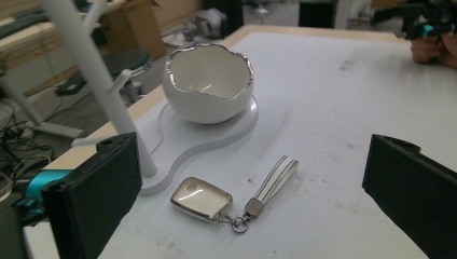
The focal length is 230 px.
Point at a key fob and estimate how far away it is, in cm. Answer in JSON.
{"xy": [198, 198], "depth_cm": 26.2}
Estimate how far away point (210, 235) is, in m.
0.238
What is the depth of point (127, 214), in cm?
26.8
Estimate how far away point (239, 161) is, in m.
0.314
